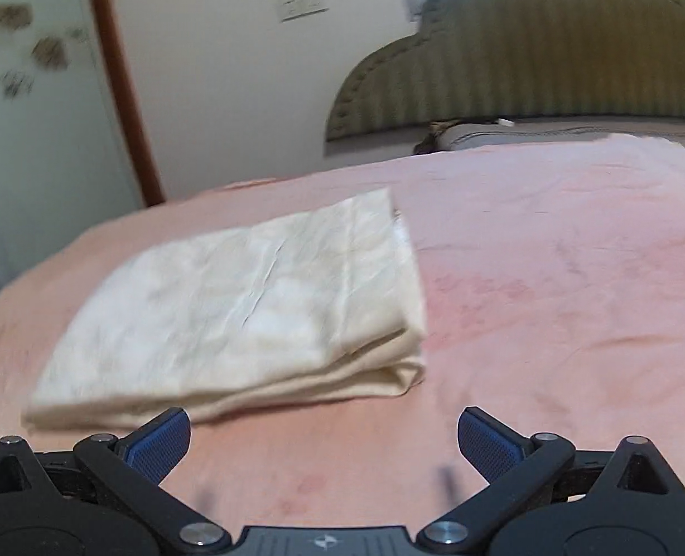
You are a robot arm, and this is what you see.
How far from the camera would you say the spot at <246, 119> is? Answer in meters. Approximately 1.516 m
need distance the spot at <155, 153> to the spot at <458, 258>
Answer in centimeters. Approximately 163.8 cm
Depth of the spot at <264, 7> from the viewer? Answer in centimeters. Approximately 131.6 cm
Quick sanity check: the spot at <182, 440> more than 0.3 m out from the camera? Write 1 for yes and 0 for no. 0
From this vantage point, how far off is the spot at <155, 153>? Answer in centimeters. Approximately 161.6 cm
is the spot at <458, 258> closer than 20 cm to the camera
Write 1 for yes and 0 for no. 0
